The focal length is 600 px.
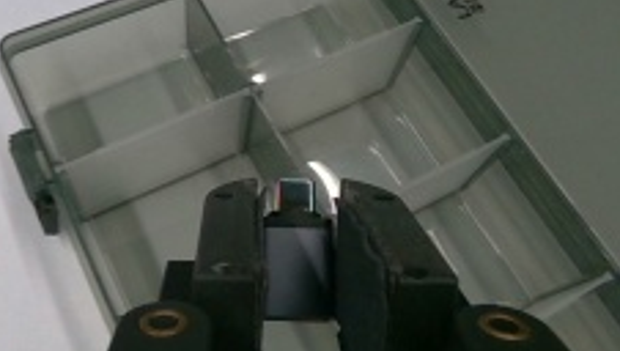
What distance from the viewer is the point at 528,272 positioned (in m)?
0.21

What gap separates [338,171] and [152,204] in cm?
6.8

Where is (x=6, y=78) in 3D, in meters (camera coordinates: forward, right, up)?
(0.169, -0.091, 0.029)

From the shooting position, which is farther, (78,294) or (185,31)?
(185,31)

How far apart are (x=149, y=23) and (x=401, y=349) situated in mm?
167

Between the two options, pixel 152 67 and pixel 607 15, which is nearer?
pixel 152 67

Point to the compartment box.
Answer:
(138,116)

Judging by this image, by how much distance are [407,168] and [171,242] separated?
90 millimetres

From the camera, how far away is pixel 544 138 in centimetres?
23.7

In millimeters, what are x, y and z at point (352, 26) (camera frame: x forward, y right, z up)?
(242, 16, 60)

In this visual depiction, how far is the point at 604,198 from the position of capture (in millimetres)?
230

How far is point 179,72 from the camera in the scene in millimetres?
223

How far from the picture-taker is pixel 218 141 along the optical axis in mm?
196

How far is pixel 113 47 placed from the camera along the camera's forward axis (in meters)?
0.20

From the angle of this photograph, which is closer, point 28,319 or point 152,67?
point 28,319

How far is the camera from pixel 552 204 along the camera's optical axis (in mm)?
189

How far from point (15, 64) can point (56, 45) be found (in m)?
0.01

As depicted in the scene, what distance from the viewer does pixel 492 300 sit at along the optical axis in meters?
0.21
